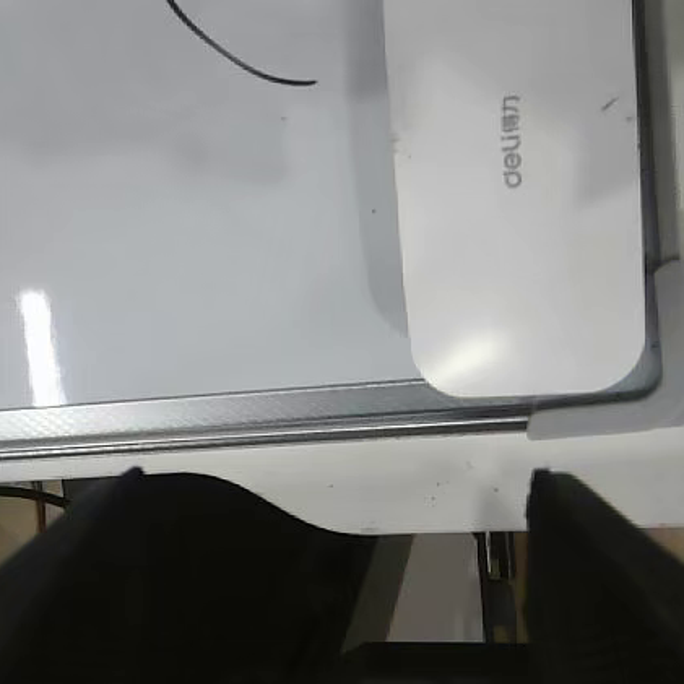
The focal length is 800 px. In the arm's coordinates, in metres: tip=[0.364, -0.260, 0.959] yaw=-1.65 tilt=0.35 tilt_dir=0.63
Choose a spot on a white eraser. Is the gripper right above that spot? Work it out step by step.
White eraser: at (520, 197)
Going straight down, the gripper lands at: (417, 376)
Offset right in the picture ≈ 0.028 m
Offset up in the picture ≈ 0.052 m
Picture right, in the arm's axes = (cos(yaw), sin(yaw)) = (cos(-1.65), sin(-1.65)) = (-0.079, -0.997)
Picture up, in the arm's axes = (-sin(yaw), cos(yaw)) = (0.997, -0.079)
Move = offset right · picture right + offset up · picture up = 0.028 · (-0.079, -0.997) + 0.052 · (0.997, -0.079) = (0.050, -0.032) m
Goal = tip + move = (0.364, -0.260) + (0.050, -0.032) = (0.414, -0.292) m
Distance to move = √(0.050² + (-0.032)²) = 0.059 m
Lined up (within 0.02 m)? 0.059 ≥ 0.02, so no
